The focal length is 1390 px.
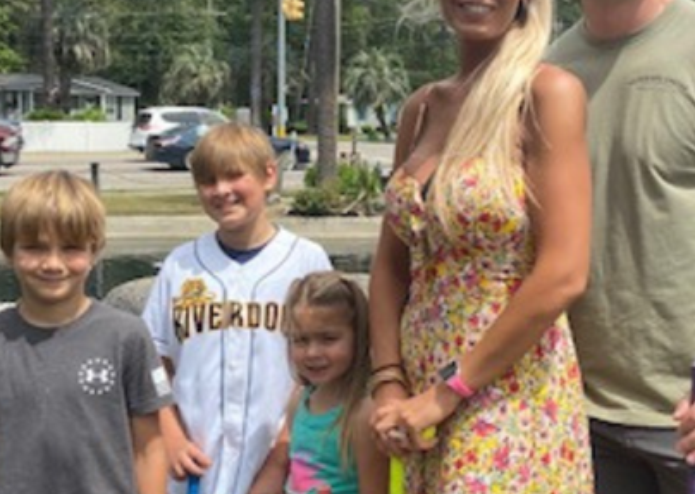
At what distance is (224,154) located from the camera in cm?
295

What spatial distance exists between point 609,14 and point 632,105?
19 centimetres

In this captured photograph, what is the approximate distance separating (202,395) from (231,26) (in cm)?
6037

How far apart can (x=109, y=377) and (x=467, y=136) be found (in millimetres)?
918

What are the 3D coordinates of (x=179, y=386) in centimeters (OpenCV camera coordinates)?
(-36, 30, 297)

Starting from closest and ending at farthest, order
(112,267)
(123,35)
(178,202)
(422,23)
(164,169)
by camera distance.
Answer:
(422,23) < (112,267) < (178,202) < (164,169) < (123,35)

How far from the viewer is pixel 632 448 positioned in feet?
7.45

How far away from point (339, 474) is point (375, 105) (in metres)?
55.2

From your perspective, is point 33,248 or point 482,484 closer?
point 482,484

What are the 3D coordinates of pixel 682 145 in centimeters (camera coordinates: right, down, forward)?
(54, -16, 221)

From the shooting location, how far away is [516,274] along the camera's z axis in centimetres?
225

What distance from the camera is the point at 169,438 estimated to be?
288 cm

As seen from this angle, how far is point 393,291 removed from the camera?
2459mm

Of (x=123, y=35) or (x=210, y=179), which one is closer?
(x=210, y=179)

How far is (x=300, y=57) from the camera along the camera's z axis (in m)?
61.7

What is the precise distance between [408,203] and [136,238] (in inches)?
650

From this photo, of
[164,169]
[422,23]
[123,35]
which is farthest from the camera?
[123,35]

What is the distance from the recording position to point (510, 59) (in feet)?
7.37

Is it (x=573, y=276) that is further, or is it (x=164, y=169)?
(x=164, y=169)

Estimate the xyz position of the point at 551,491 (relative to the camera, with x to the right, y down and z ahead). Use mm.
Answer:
(329, 393, 2236)

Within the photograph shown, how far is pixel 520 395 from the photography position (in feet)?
7.28

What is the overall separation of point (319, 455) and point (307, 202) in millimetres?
17757

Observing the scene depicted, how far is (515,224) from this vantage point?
2201mm
